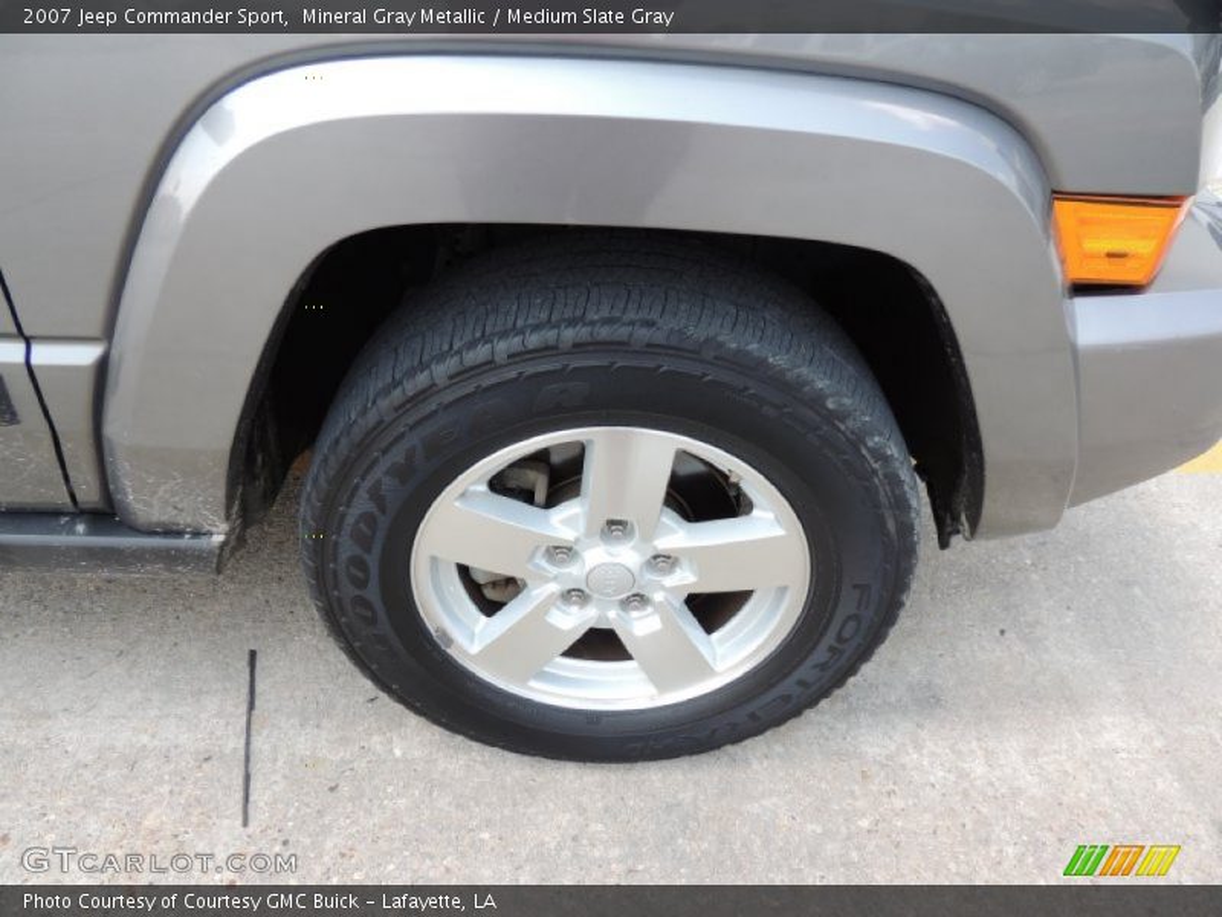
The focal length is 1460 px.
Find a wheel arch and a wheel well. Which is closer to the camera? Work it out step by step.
Wheel arch: pixel (607, 171), depth ~ 148.9 cm
Wheel well: pixel (431, 249), depth ~ 181.7 cm
Compare the depths: 148.9 < 181.7
Closer to the camera: wheel arch
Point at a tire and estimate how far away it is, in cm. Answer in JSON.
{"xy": [567, 480], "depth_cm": 180.7}
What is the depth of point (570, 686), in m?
1.910
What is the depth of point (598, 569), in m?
1.774
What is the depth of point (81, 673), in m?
2.033
